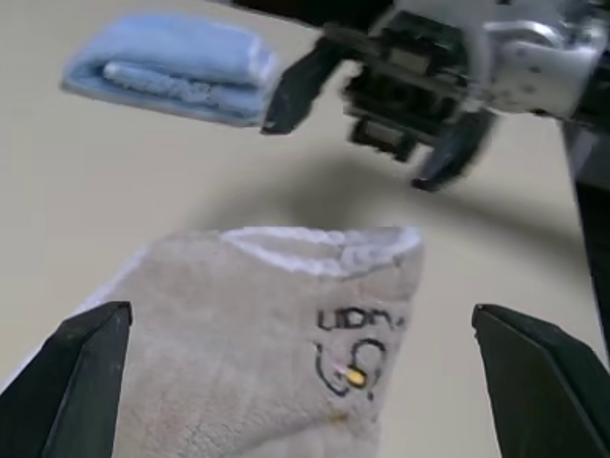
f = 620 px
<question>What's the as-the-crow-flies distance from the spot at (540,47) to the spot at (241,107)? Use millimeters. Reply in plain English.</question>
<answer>About 222 millimeters apart.</answer>
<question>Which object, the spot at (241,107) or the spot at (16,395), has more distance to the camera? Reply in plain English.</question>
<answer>That would be the spot at (241,107).</answer>
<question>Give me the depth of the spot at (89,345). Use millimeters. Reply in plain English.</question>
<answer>95 millimeters, roughly.</answer>
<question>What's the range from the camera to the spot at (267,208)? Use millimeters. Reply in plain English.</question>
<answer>Its depth is about 421 millimeters.</answer>
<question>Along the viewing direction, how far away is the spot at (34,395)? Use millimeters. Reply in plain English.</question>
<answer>81 millimeters, roughly.</answer>
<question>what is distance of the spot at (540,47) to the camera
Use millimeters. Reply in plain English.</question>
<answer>382 millimeters or so.</answer>
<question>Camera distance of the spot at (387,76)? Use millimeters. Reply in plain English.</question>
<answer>I'd say 348 millimeters.</answer>
